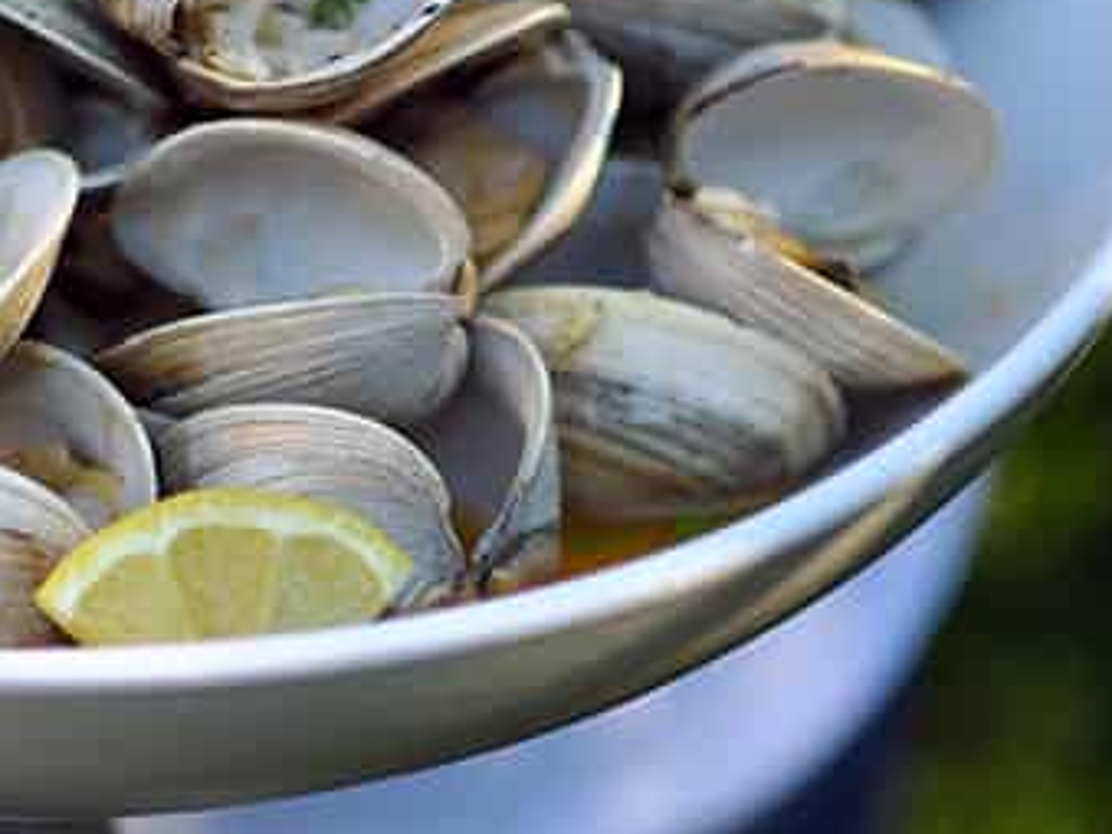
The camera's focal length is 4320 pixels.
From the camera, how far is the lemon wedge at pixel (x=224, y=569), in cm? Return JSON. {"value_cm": 61.3}
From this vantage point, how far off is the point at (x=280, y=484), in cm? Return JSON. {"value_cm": 63.6}
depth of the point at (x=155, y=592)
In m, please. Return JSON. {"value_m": 0.612}
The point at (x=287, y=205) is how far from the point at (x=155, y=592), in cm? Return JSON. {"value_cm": 8.7}
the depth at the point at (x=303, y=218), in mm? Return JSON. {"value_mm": 679}
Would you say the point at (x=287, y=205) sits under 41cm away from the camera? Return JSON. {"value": false}
